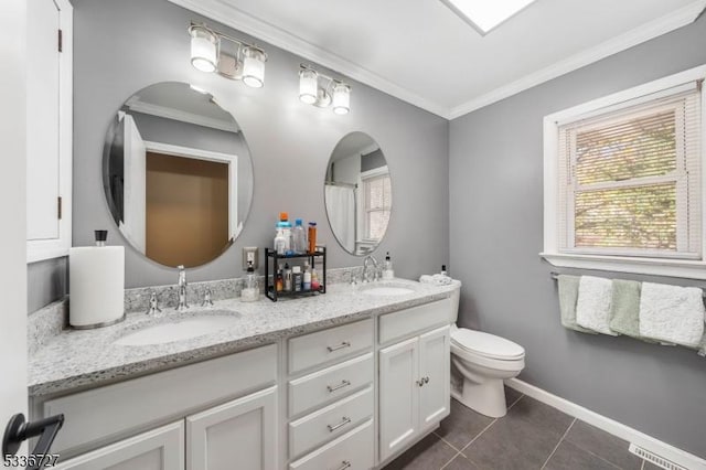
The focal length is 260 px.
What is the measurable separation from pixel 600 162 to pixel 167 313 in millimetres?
2724

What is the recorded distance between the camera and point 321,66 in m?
1.80

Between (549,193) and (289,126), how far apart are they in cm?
191

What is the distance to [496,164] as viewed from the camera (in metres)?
2.25

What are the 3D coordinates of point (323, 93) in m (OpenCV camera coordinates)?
(-0.20, -0.95, 1.76)

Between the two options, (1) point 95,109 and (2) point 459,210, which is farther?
(2) point 459,210

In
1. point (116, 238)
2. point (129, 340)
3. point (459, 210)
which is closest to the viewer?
point (129, 340)

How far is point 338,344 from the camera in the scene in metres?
1.17

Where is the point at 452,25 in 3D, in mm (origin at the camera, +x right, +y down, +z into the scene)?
(591, -1237, 1551)

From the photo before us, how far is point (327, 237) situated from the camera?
1833 millimetres

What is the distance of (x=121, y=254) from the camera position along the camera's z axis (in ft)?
3.40

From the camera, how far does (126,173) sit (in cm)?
122

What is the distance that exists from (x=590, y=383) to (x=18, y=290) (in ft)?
8.78

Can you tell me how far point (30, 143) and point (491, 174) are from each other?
2678mm

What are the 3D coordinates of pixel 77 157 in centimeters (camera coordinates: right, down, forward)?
(-117, -33, 112)

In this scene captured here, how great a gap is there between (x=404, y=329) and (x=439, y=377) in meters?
0.50

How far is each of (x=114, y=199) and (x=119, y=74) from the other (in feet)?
1.87

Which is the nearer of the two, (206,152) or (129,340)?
(129,340)

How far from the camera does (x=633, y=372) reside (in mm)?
1595

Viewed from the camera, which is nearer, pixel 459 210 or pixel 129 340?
pixel 129 340

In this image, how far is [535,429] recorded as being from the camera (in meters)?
1.68

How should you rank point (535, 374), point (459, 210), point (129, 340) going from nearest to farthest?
point (129, 340)
point (535, 374)
point (459, 210)

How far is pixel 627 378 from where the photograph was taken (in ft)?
5.31
